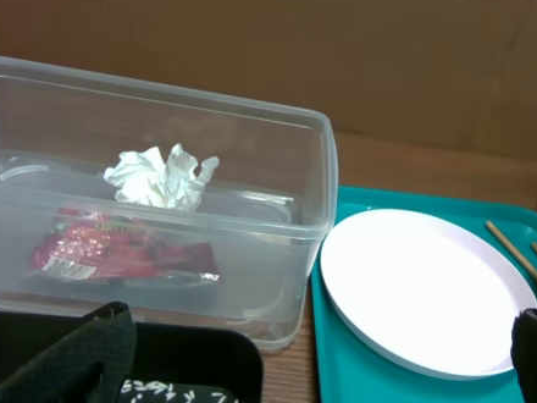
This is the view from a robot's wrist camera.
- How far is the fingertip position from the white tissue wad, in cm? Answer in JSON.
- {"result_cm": 27.4}
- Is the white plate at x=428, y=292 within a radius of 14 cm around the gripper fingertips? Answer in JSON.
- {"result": false}
